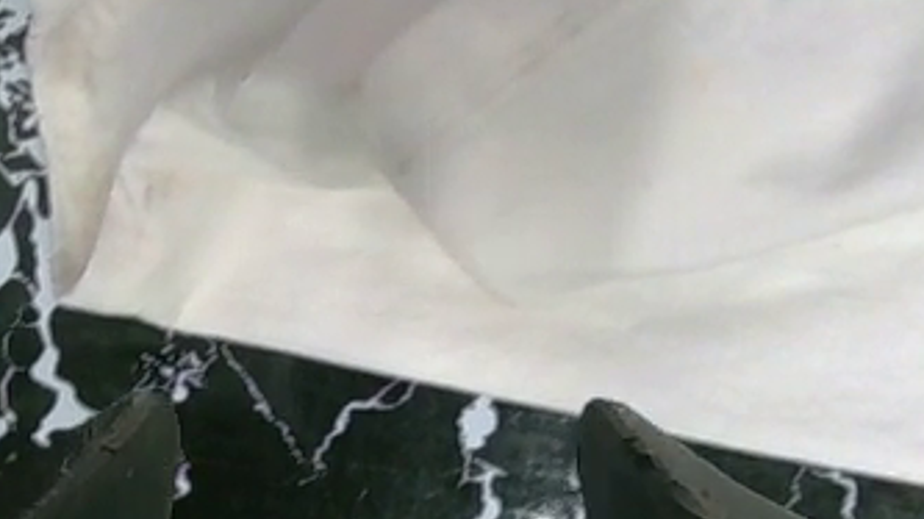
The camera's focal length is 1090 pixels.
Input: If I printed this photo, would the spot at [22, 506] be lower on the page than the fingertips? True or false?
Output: True.
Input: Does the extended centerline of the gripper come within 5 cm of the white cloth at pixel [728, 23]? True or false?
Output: false
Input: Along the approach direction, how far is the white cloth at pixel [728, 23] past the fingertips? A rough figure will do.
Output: The fingertips would draw even with the white cloth at pixel [728, 23] after a forward move of 8 cm.
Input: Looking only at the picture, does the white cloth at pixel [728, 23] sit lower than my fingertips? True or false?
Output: False.
